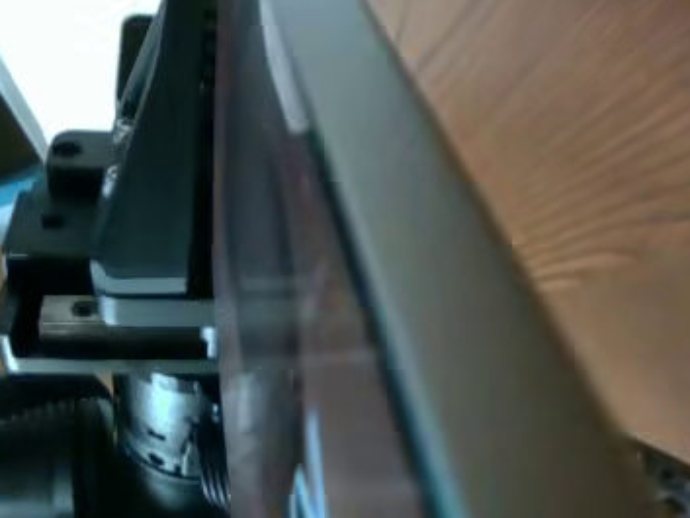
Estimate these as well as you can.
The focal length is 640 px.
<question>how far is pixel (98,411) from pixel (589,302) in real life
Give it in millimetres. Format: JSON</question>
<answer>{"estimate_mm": 378}</answer>
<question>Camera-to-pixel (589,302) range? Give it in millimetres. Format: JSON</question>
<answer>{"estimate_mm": 477}</answer>
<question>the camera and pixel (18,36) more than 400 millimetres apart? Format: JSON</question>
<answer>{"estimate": true}</answer>
